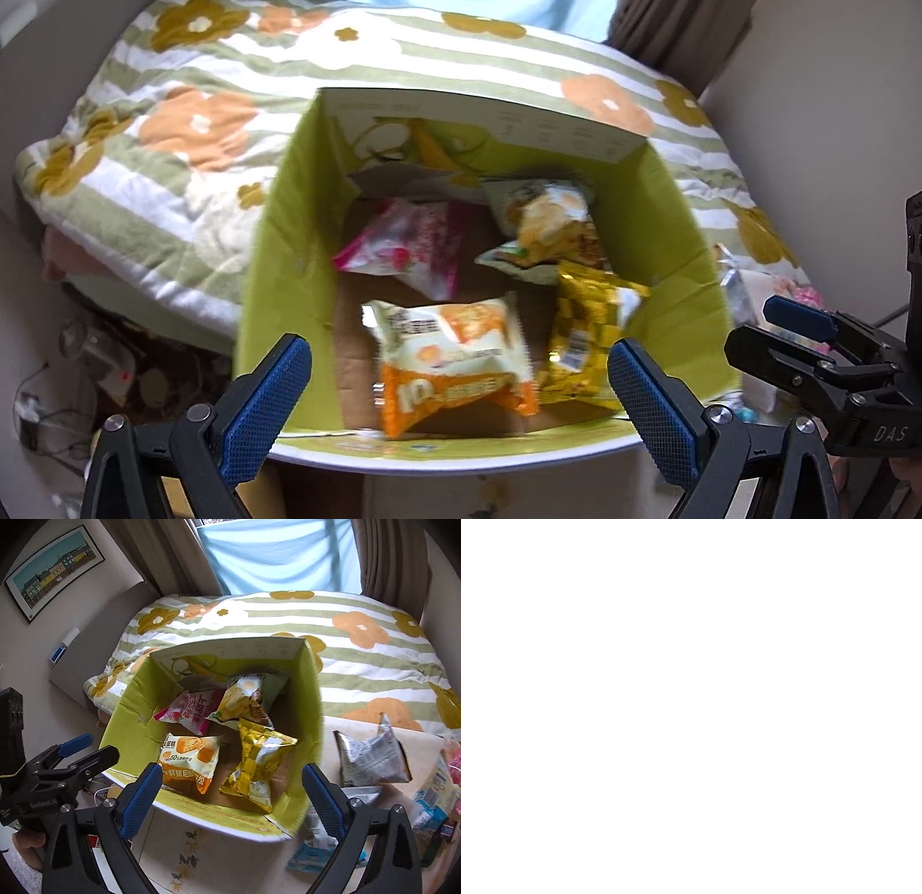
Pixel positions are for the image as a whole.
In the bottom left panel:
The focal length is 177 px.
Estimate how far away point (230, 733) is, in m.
0.314
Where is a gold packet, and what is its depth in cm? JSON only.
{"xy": [256, 764], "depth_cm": 21.4}
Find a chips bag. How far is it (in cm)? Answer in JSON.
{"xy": [245, 700], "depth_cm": 24.9}
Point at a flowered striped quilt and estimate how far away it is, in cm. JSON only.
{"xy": [360, 651], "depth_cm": 52.3}
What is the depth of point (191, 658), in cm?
31.7
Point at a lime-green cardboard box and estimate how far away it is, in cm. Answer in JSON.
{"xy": [127, 727], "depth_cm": 28.4}
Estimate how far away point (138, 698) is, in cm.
31.0
